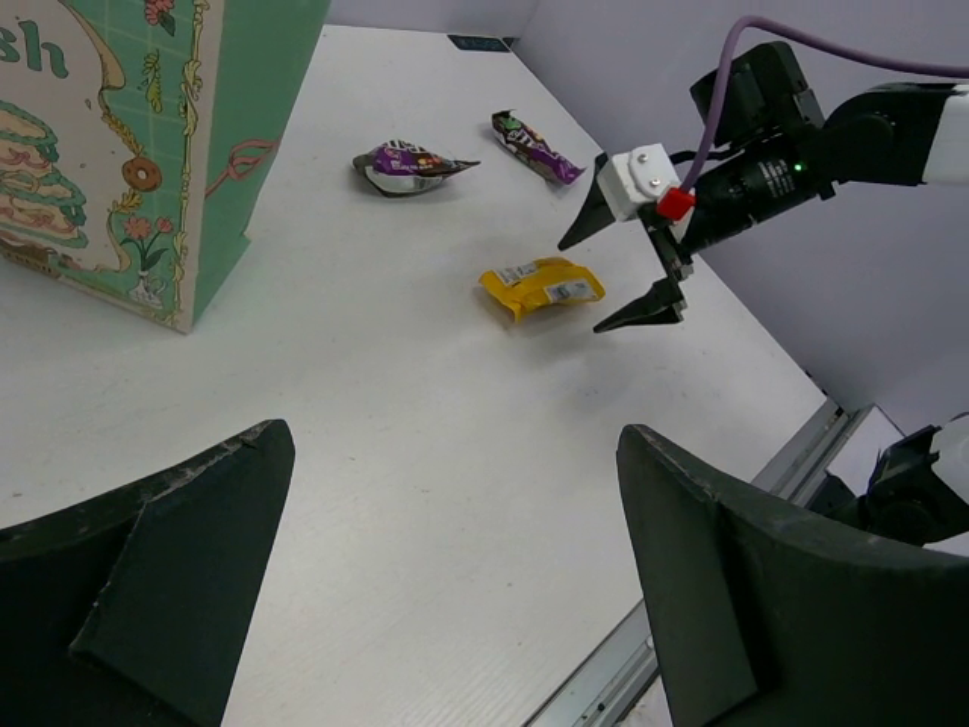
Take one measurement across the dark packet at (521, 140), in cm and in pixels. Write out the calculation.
Real span ~ 12.2 cm
Edges: (493, 117), (572, 180)
Apparent span = sqrt((572 - 493)**2 + (180 - 117)**2) = 101 px
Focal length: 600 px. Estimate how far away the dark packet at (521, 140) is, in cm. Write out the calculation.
Distance from the camera = focal length * real span / apparent span = 600 * 12.2 / 101 = 72.5 cm
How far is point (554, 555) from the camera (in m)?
0.44
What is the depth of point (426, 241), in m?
0.57
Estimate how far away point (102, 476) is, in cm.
33.7
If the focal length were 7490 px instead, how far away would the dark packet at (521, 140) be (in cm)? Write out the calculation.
Distance from the camera = focal length * real span / apparent span = 7490 * 12.2 / 101 = 904.7 cm
